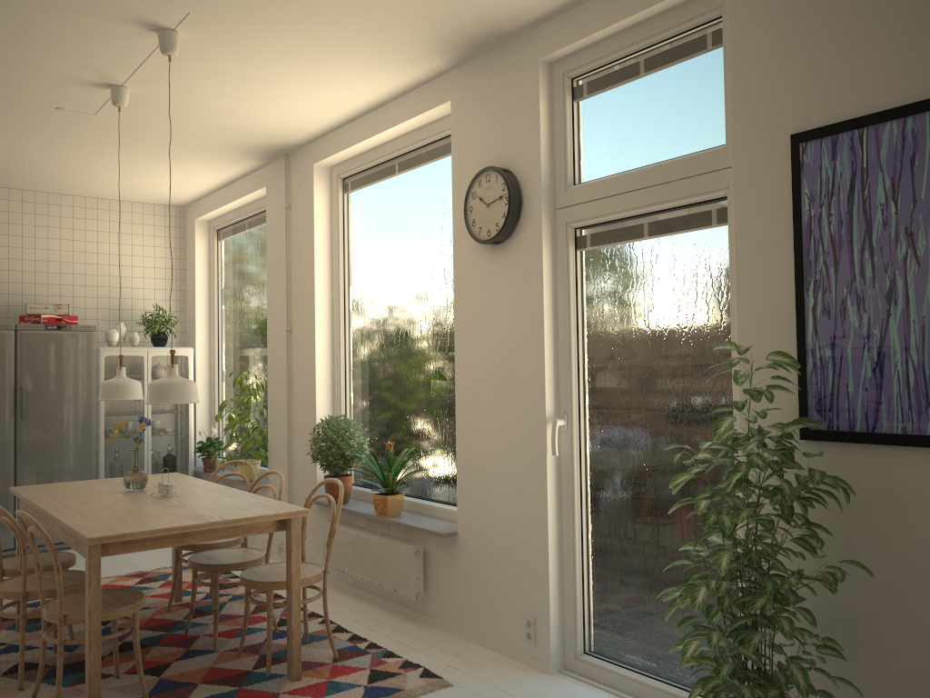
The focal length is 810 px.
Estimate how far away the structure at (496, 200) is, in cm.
385.2
